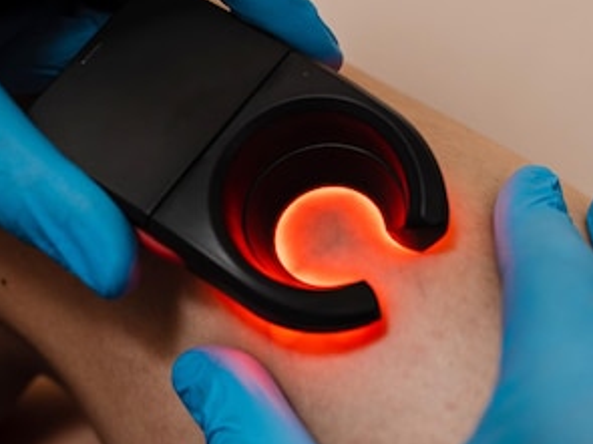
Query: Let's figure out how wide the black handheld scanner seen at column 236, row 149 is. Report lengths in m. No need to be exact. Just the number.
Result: 0.05
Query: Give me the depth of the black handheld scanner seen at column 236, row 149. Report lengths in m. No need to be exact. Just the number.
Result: 0.32
